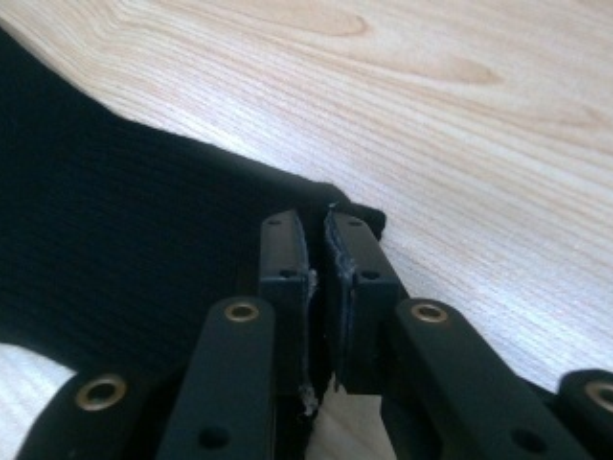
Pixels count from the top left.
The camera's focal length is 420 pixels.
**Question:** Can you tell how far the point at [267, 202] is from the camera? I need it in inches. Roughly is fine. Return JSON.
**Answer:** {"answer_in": 4}

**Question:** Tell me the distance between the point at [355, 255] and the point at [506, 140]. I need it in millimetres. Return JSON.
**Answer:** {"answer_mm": 88}

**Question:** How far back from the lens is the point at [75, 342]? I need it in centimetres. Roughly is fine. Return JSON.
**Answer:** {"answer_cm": 9}

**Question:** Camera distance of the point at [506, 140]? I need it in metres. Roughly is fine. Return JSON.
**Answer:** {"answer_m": 0.14}

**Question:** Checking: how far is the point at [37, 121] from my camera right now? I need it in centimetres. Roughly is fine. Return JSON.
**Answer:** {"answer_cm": 13}

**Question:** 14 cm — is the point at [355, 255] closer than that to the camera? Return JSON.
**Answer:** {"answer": true}

